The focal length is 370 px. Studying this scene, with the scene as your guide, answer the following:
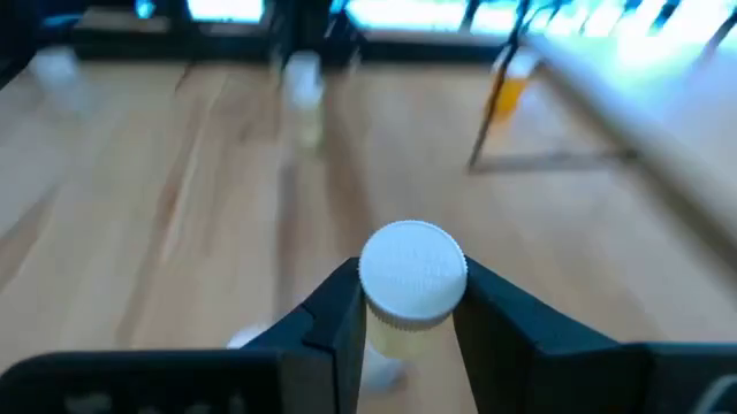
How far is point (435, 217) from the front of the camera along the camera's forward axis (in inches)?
13.44

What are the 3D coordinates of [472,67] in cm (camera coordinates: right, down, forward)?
(14.8, -21.9, 57.3)

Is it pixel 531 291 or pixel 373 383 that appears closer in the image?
pixel 373 383

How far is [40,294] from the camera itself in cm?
25.3

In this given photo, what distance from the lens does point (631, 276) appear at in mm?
312

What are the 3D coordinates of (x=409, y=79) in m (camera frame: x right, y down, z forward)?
(0.047, -0.183, 0.527)

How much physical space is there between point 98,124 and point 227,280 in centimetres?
26.0

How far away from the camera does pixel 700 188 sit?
1.336 feet

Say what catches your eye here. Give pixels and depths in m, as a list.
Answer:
- white cap (413, 276): 0.086 m

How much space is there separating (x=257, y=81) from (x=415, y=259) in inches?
18.33

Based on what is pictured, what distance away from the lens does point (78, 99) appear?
0.403 m

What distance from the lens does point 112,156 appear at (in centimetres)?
35.8

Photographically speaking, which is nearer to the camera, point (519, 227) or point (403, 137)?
point (519, 227)

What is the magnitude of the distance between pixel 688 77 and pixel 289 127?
652 mm

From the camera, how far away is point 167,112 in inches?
16.50

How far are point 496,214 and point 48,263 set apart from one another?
365mm

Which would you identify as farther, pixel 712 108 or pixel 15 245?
pixel 712 108

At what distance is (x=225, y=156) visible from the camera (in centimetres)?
37.4
